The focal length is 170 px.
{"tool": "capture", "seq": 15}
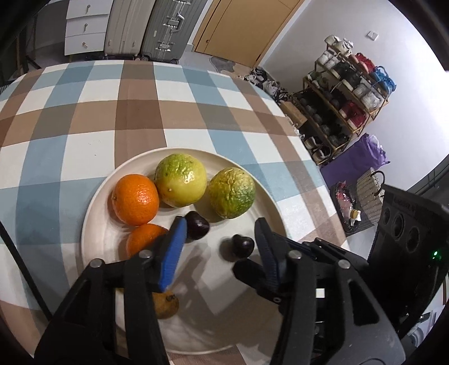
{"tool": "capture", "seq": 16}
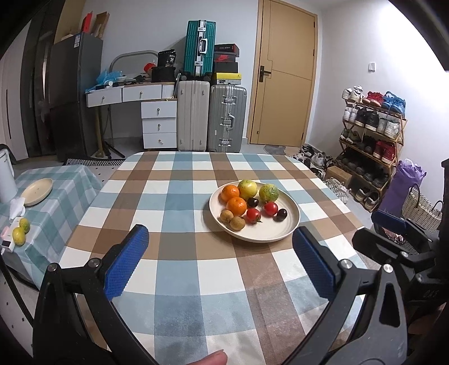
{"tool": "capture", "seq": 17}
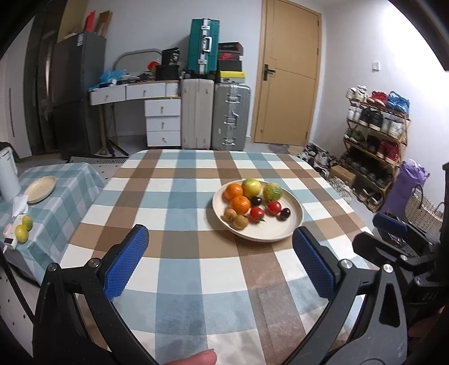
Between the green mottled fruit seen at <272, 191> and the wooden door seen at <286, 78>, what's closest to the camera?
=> the green mottled fruit
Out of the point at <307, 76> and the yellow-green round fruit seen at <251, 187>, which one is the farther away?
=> the point at <307, 76>
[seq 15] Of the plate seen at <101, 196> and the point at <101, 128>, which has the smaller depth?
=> the plate seen at <101, 196>
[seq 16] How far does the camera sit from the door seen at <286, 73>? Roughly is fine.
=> 223 cm
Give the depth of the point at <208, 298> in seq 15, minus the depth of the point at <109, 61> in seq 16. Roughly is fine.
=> -149 cm
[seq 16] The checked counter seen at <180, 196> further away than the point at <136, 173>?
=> no
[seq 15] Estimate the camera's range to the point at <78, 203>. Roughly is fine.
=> 13 cm
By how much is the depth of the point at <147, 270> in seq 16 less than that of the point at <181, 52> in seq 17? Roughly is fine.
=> 134 cm
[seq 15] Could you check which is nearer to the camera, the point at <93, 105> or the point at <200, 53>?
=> the point at <93, 105>
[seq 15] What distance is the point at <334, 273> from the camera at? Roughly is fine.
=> 6 cm
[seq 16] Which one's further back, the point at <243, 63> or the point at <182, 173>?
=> the point at <243, 63>
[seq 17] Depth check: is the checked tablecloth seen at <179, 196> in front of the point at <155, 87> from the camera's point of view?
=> yes
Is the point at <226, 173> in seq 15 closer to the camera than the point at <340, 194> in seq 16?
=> yes
